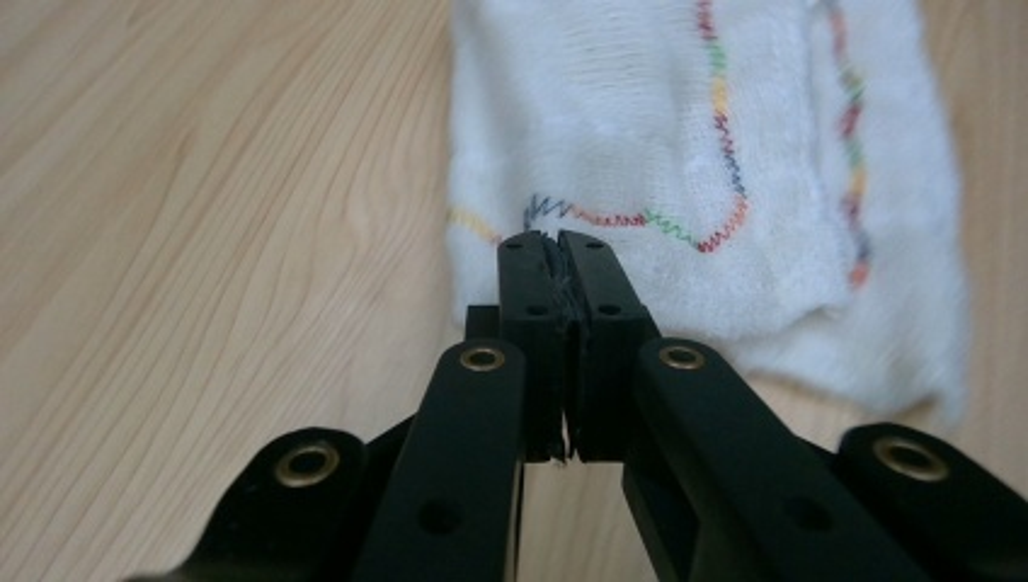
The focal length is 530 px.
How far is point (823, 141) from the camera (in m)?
0.158
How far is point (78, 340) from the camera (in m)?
0.152
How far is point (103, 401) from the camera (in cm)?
14.3
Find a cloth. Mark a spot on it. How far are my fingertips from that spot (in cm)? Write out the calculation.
Where the fingertips would meet: at (561, 300), depth ≈ 11.2 cm
Cloth: at (784, 173), depth ≈ 14.8 cm
Ahead = object depth − fingertip depth = 14.8 − 11.2 = 3.6 cm
Right of the fingertips ≈ 6.7 cm
Down from the fingertips ≈ -3.5 cm
Distance = √(ahead² + right² + down²) = √(3.6² + 6.7² + (-3.5)²) = 8.4 cm
